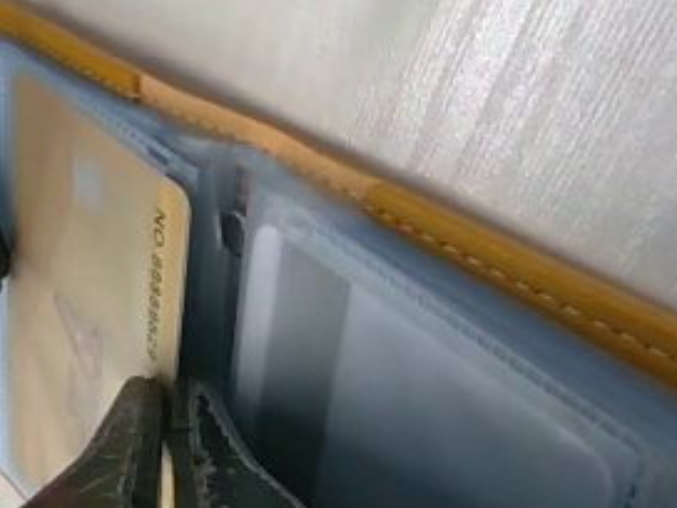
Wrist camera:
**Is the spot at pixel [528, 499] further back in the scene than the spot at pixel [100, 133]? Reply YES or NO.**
NO

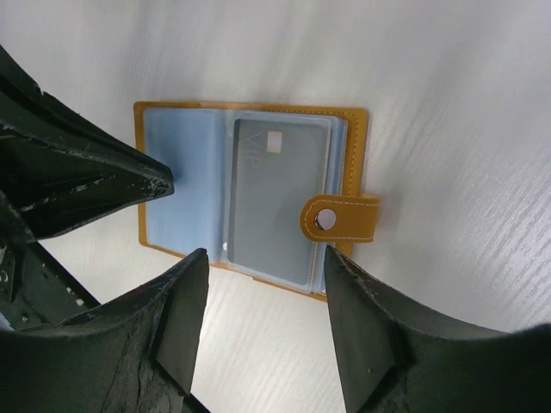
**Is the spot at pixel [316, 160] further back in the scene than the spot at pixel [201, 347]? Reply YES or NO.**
NO

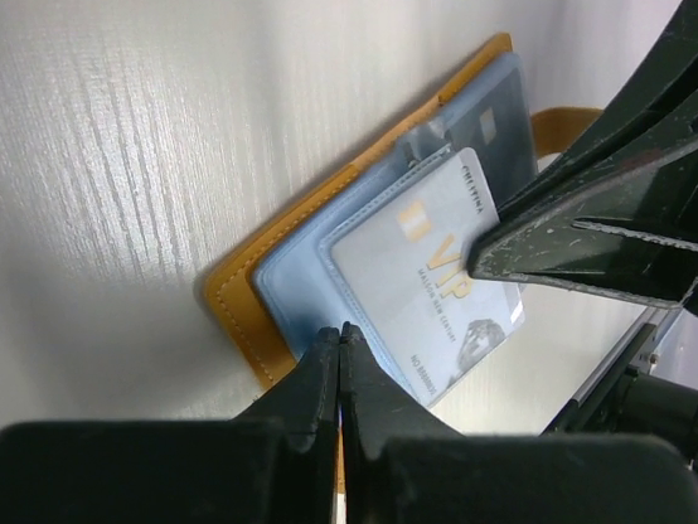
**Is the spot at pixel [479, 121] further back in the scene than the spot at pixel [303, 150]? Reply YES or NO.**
YES

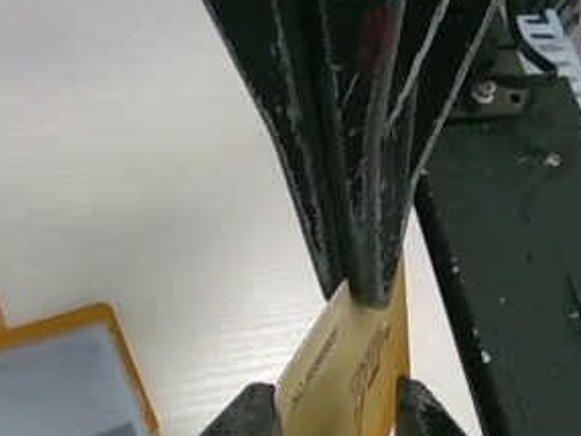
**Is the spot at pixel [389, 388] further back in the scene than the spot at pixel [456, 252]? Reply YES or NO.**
NO

